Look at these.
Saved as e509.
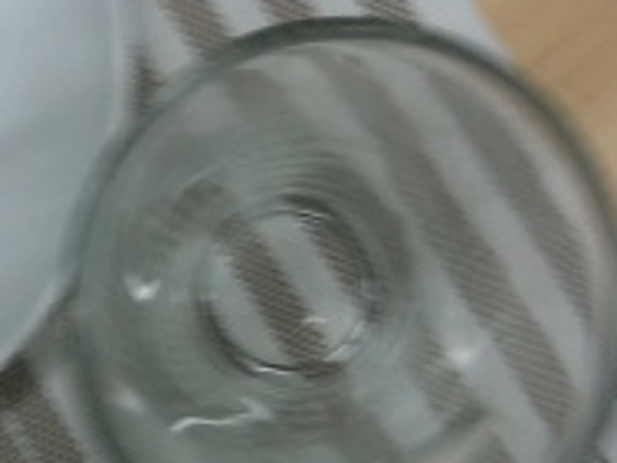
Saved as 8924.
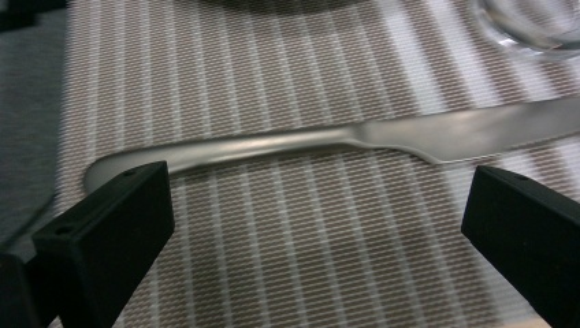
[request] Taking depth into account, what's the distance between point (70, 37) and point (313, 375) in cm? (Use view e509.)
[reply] Best guess: 10.7 centimeters.
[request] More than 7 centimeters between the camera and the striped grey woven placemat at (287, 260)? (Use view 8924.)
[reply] Yes.
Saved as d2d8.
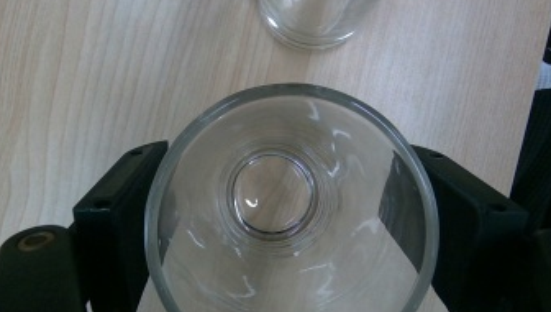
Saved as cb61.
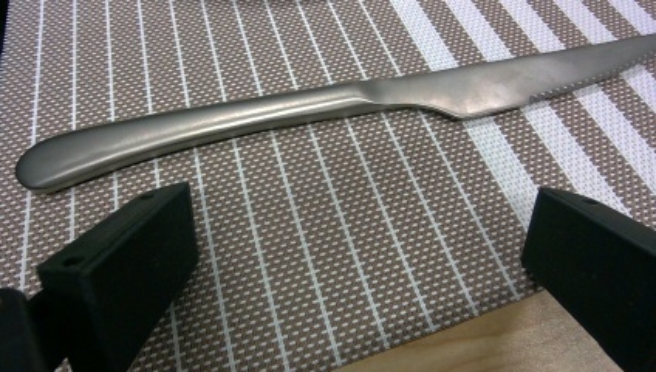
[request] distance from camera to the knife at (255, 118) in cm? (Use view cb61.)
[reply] Its depth is about 11.1 centimeters.
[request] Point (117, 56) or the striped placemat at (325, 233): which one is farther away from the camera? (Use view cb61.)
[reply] Farther: point (117, 56)
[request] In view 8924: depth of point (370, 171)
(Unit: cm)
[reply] It's about 11.8 centimeters away.
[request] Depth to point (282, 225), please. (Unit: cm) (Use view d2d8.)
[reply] It's roughly 18.4 centimeters from the lens.
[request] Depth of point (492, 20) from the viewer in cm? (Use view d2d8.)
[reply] 19.1 centimeters or so.
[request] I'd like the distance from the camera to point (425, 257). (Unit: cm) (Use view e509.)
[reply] It's about 19.0 centimeters away.
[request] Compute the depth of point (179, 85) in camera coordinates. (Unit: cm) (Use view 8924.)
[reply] That's 13.7 centimeters.
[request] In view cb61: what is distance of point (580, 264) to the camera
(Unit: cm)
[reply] Its depth is about 6.9 centimeters.
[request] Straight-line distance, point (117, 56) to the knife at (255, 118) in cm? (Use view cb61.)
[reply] Straight line: 6.7 centimeters.
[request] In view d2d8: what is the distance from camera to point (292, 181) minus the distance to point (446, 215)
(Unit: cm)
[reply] 10.0 centimeters.
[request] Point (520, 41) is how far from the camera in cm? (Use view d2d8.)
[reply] I'd estimate 19.2 centimeters.
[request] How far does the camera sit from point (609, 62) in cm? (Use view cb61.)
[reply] About 12.3 centimeters.
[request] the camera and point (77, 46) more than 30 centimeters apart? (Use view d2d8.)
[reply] No.
